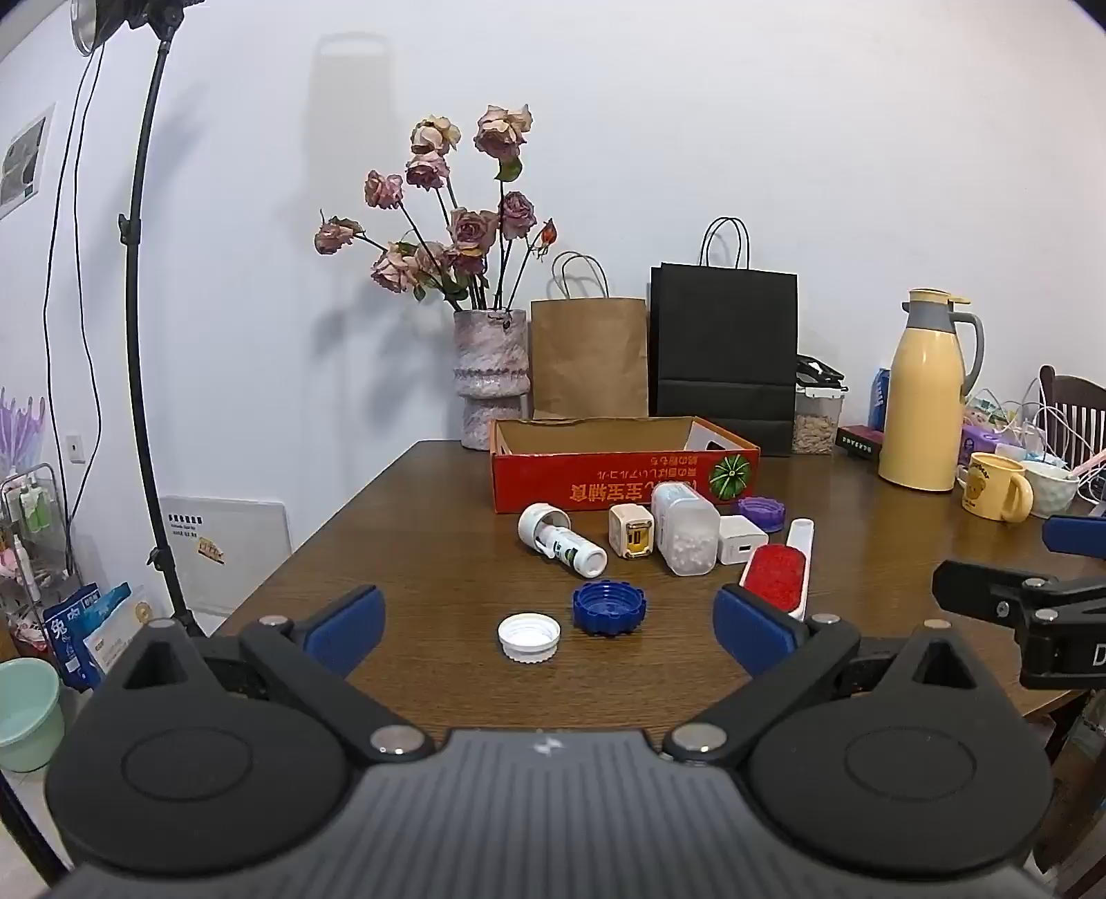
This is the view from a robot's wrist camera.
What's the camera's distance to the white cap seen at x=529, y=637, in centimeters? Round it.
33 cm
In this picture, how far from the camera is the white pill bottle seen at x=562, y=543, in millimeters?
456 mm
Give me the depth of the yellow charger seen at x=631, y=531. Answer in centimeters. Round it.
47 cm
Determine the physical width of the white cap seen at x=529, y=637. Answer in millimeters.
41 mm
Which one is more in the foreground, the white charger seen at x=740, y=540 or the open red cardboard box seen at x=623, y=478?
The white charger
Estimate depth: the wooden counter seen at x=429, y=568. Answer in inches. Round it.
18 in
